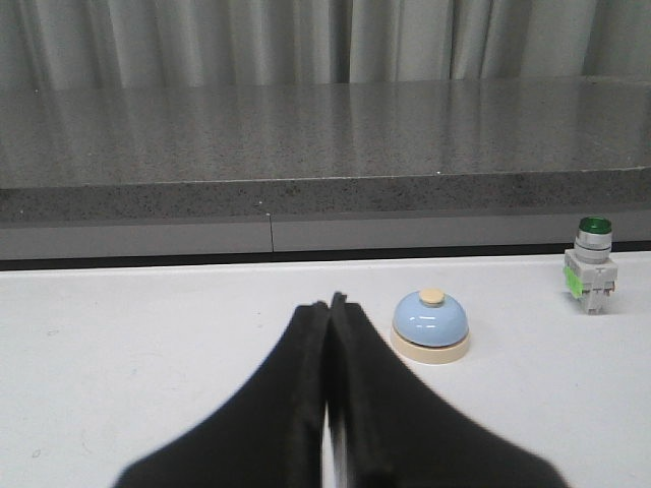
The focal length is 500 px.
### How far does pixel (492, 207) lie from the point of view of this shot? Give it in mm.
514

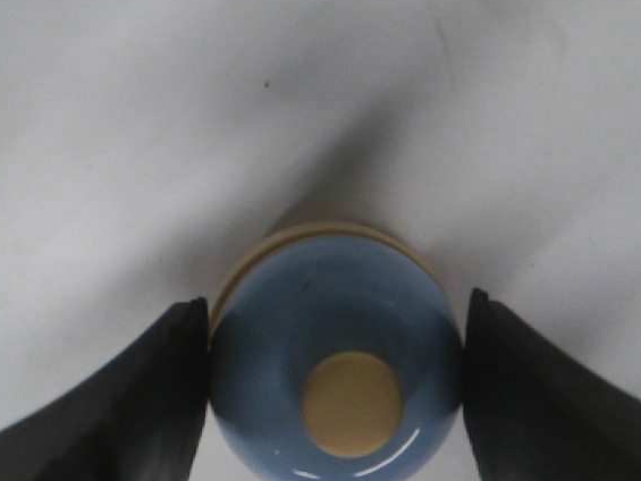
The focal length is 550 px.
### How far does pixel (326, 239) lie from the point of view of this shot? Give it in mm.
124

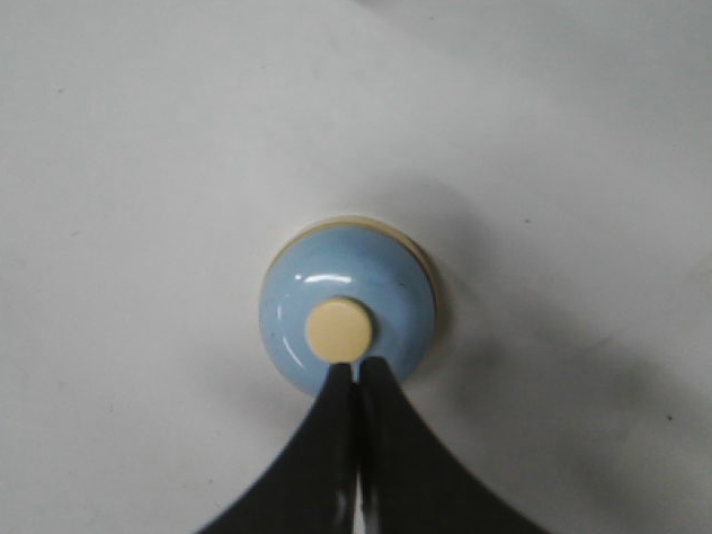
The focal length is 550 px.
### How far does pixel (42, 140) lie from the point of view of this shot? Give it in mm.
205

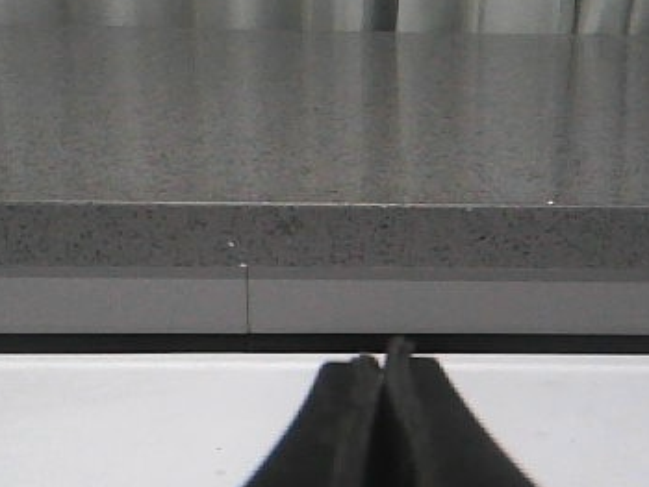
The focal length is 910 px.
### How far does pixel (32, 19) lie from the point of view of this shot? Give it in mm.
1110

